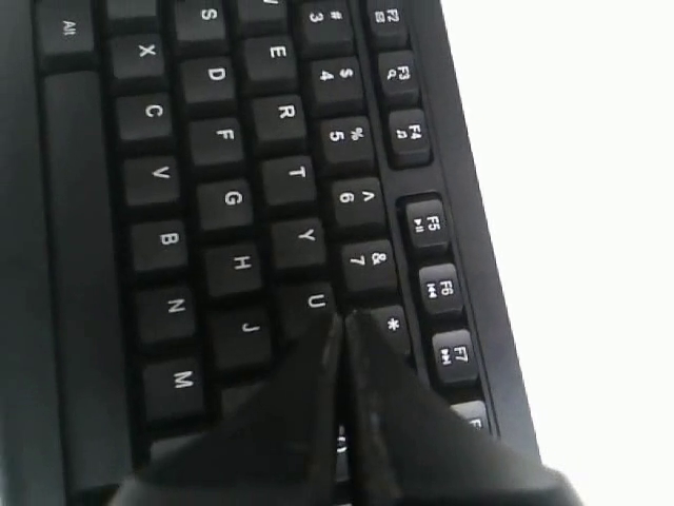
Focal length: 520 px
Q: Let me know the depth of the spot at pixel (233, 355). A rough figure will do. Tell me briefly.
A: That's 14 centimetres.
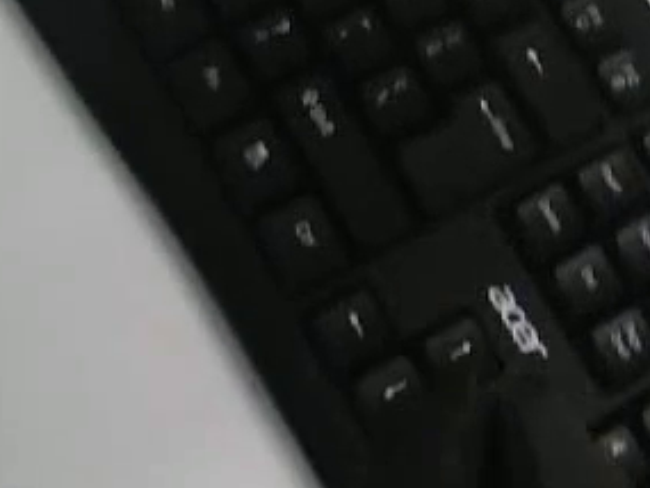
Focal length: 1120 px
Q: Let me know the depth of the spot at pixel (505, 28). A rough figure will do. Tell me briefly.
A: That's 28 centimetres.
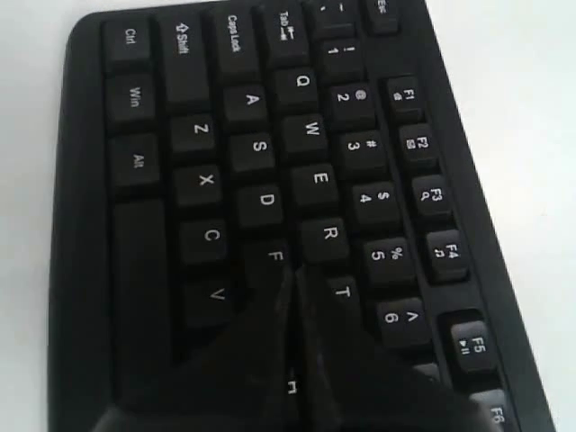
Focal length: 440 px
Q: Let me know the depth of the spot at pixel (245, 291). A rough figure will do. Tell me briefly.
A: That's 14 centimetres.
